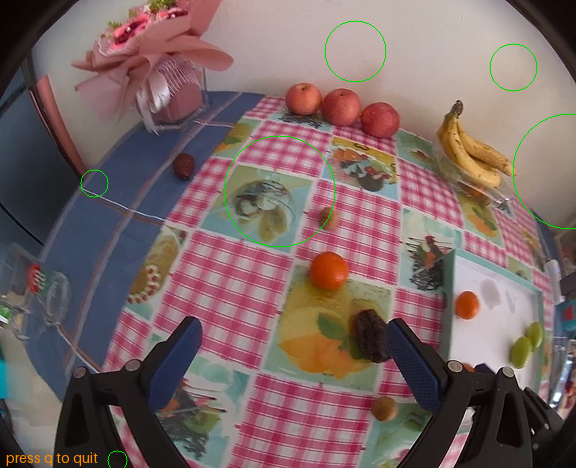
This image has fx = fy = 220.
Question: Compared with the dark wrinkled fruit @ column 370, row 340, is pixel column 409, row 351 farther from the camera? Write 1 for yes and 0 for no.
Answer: 0

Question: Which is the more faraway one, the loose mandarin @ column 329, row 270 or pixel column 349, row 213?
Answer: The farther one is pixel column 349, row 213.

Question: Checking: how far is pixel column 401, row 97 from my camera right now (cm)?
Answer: Pixel column 401, row 97 sits about 33.6 cm away.

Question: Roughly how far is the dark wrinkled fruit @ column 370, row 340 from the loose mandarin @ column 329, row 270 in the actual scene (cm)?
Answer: Close to 7.8 cm.

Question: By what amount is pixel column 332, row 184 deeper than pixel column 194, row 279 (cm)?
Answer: Pixel column 332, row 184 is 6.9 cm farther back.

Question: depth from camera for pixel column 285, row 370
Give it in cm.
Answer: Estimated at 18.9 cm.

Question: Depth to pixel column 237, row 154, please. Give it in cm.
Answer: Looks like 30.8 cm.

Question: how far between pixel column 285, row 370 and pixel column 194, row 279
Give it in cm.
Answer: They're about 13.3 cm apart.

